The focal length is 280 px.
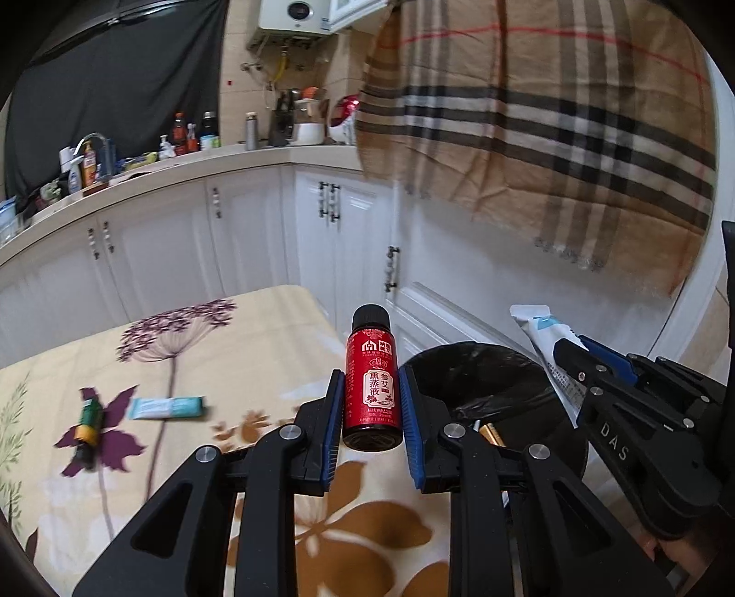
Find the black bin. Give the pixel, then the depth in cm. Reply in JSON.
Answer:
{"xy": [487, 386], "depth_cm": 39.8}

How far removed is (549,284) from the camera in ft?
1.22

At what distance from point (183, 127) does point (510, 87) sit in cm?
152.2

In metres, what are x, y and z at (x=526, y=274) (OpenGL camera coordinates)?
(0.248, 0.054, -0.402)

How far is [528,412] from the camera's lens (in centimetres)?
33.8

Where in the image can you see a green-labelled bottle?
[88,420]

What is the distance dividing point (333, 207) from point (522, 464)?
80.9 cm

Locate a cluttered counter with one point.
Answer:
(138, 161)

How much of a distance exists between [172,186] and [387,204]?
2.429ft

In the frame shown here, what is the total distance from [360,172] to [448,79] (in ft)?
1.23

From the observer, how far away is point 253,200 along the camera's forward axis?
0.94 m

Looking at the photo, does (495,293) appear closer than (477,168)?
No

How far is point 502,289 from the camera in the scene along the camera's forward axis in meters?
0.45

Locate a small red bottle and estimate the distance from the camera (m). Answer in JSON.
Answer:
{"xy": [371, 381], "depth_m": 0.107}

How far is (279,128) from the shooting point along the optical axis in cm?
111.3

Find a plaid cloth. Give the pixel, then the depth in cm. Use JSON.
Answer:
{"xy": [542, 138], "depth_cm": 25.7}

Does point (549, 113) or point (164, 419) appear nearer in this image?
point (164, 419)

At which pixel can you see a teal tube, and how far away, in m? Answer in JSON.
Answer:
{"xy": [166, 408], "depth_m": 0.177}

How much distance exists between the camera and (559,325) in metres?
0.16

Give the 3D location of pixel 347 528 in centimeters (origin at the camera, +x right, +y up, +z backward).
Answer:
(-1.4, -13.3, -13.1)

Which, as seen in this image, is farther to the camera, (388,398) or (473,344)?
(473,344)

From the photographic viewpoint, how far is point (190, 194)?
0.77 meters

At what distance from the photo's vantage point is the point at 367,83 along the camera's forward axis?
404 mm
